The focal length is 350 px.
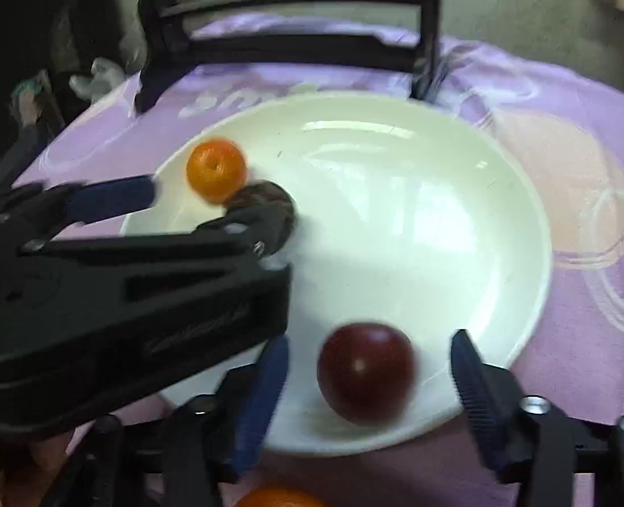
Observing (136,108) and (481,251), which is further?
(136,108)

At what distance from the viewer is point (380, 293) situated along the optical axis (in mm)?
185

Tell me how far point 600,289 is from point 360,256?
15.1 cm

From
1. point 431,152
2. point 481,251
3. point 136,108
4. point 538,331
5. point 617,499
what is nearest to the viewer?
point 617,499

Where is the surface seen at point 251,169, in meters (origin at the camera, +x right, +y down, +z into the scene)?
(-0.048, -0.063, 0.260)

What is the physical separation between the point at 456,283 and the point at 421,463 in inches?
3.81

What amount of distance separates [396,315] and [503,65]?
332 mm

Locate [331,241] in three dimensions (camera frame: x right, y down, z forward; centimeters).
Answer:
(1.2, -0.7, 21.1)

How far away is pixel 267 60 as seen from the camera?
0.346 meters

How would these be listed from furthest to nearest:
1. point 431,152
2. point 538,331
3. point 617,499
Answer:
1. point 431,152
2. point 538,331
3. point 617,499

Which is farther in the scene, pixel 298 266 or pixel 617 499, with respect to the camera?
pixel 298 266

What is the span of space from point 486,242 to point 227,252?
0.514ft

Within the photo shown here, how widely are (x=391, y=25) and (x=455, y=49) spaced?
581 mm

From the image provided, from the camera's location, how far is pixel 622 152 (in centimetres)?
20.8

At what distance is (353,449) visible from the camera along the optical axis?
0.113 meters

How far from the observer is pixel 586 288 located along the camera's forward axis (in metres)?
0.161

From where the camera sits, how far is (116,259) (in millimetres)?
73

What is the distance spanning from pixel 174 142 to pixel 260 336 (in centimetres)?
28.1

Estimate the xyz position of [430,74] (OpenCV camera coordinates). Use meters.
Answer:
(0.099, -0.159, 0.268)

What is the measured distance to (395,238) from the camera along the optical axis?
205 mm

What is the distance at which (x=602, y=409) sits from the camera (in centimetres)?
12.1

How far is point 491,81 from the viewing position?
0.985ft

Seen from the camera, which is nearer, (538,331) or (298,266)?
(538,331)
